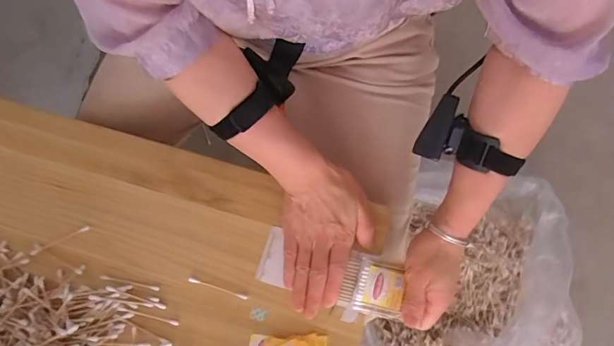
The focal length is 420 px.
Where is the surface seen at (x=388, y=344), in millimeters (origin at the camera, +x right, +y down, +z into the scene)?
(150, 315, 778)

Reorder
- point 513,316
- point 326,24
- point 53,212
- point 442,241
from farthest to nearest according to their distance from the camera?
point 513,316
point 53,212
point 442,241
point 326,24

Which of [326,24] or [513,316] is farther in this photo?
[513,316]

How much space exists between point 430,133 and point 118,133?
357 millimetres

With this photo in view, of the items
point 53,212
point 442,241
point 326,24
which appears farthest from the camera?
point 53,212

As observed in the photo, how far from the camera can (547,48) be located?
0.339 metres

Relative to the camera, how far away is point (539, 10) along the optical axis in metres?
0.330

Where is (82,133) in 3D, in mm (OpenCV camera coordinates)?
(-261, -46, 491)

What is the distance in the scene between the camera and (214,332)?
451mm

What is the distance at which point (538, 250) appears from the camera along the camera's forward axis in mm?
788

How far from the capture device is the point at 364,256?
1.478 ft

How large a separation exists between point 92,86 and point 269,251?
1.001 feet

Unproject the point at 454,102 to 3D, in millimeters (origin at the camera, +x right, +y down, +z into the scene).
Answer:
(147, -71, 421)

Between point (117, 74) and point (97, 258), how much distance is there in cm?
21.6

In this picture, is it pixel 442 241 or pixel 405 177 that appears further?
pixel 405 177

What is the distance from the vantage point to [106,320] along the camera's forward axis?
45.2 centimetres

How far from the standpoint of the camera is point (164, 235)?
1.561ft

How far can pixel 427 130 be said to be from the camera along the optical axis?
0.435 meters

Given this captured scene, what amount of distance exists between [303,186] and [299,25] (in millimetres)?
171

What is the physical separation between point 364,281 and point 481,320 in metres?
0.454

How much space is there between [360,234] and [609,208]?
0.858m

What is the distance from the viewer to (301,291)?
17.61 inches

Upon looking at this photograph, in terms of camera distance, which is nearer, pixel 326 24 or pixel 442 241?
pixel 326 24
